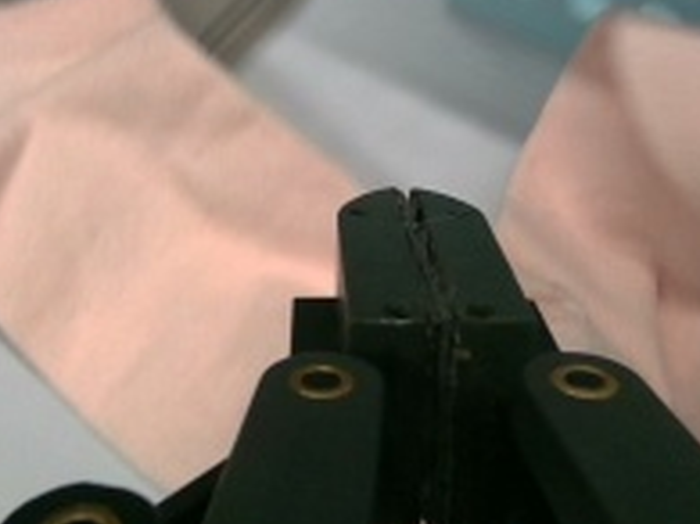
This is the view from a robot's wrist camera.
> When you look at this picture and think about how far things are from the camera, which would you say is nearer, the spot at (490, 443) or the spot at (77, 324)?
The spot at (490, 443).
> Please report the distance between the lens and the spot at (210, 1). Roughly is fine.
21 cm.
> What depth does the camera see the spot at (159, 134) at? Roughly is fine.
18 cm.
> How far is the spot at (490, 443) away from the spot at (644, 87)? Roughly is fine.
7 cm.
> Is it the case that the spot at (37, 382) is closer to the camera than the spot at (644, 87)? Write 1 for yes and 0 for no.
0
